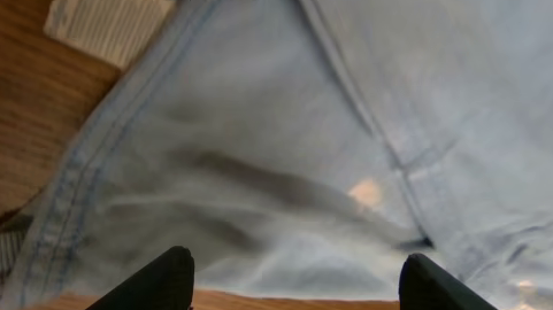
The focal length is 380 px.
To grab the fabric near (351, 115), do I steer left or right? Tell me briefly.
Right, no doubt.

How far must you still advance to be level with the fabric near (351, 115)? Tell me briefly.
Close to 5.9 cm.

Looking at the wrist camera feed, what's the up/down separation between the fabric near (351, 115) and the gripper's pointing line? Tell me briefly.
Should be 1.7 cm up.

